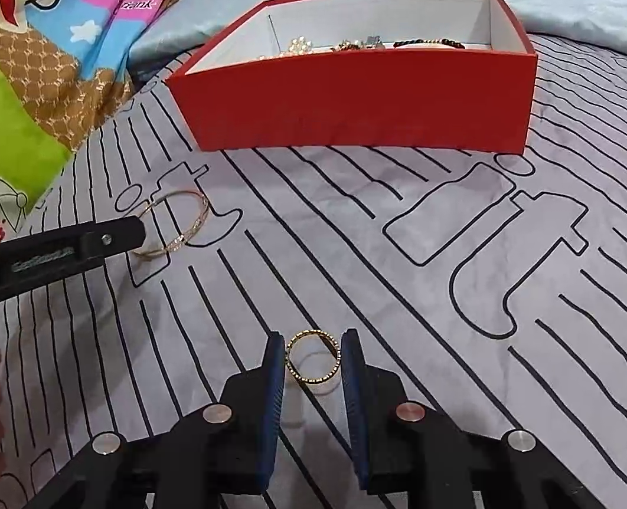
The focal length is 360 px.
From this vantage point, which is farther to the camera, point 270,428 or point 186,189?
point 186,189

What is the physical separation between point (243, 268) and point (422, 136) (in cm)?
12.6

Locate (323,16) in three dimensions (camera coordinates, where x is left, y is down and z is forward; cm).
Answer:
(-1.0, -23.5, 30.7)

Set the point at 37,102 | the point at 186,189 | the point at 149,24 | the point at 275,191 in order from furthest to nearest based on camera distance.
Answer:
the point at 149,24 → the point at 37,102 → the point at 186,189 → the point at 275,191

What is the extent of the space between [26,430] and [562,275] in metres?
0.30

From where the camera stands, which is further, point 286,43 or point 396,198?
point 286,43

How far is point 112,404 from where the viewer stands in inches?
6.06

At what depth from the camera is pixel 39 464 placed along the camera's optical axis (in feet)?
0.45

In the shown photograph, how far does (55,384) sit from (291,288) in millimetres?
156

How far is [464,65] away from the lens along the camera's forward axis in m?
0.15

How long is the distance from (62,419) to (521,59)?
12.04 inches

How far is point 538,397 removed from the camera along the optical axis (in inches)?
4.46

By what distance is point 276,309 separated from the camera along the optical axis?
16.7cm

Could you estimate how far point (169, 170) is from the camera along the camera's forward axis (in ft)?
0.84

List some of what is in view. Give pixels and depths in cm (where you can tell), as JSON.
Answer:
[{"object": "small gold ring", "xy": [312, 357]}, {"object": "grey cover", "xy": [489, 330], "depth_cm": 13.5}]

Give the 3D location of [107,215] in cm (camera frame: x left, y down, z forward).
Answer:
(15.5, -2.9, 24.3)

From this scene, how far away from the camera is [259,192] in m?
0.22

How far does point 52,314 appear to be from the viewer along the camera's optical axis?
201 mm
